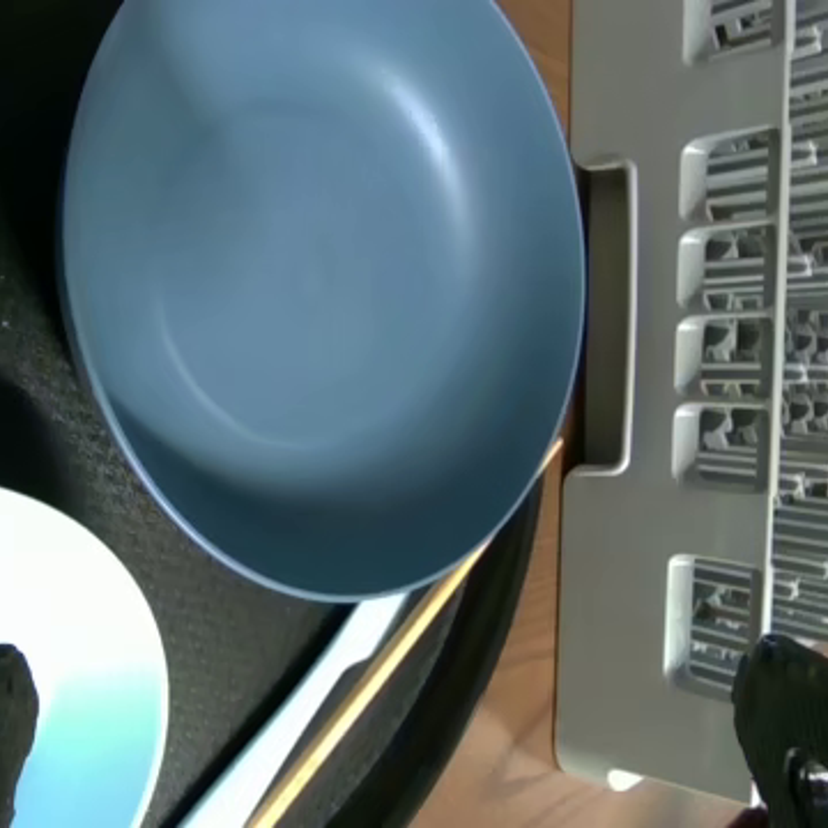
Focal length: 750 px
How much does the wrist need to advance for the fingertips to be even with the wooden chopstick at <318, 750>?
Something like 11.4 centimeters.

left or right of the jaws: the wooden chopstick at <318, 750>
left

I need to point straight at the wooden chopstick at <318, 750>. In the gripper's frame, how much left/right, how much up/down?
It's 2.4 centimeters to the left and 15.1 centimeters down.

